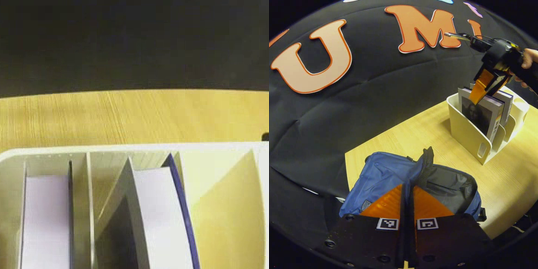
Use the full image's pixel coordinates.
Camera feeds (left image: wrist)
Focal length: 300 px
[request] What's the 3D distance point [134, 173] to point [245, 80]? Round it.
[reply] About 20 inches.
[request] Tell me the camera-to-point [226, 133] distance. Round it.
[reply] About 22 inches.
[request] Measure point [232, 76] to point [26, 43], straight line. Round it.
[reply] About 16 inches.
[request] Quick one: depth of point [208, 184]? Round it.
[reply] About 14 inches.
